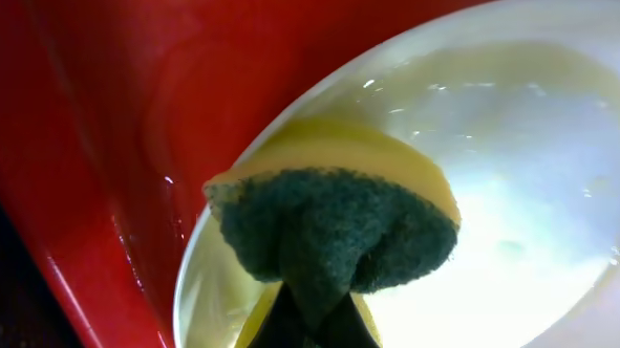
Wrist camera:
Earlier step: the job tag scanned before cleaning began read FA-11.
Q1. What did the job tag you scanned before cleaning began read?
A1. The job tag read FA-11.

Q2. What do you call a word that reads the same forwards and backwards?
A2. A palindrome

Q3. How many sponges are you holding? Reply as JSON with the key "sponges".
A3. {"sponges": 1}

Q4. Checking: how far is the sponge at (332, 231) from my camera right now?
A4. 7.7 cm

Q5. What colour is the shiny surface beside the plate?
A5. Red

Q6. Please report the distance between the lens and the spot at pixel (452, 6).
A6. 8.2 cm

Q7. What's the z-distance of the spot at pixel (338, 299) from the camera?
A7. 7.7 cm

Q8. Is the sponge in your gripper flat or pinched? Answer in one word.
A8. Pinched

